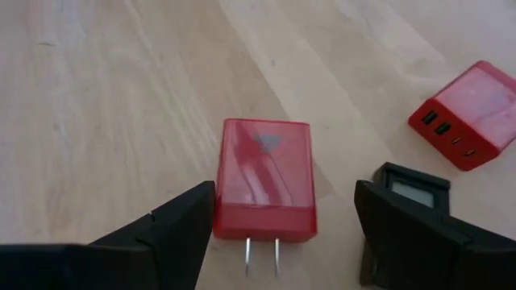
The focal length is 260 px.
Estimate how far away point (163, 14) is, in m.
0.207
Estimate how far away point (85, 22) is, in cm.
19.8
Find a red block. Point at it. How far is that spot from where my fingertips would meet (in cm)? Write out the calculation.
Where the fingertips would meet: at (284, 190), depth: about 10.9 cm
Red block: at (266, 197), depth: about 11.5 cm
Ahead = object depth - fingertip depth = 11.5 - 10.9 = 0.6 cm
Right of the fingertips: about -0.7 cm
Down from the fingertips: about 0.4 cm
Straight-line distance = sqrt(ahead^2 + right^2 + down^2) = sqrt(0.6^2 + (-0.7)^2 + 0.4^2) = 1.0 cm
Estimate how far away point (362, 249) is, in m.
0.131
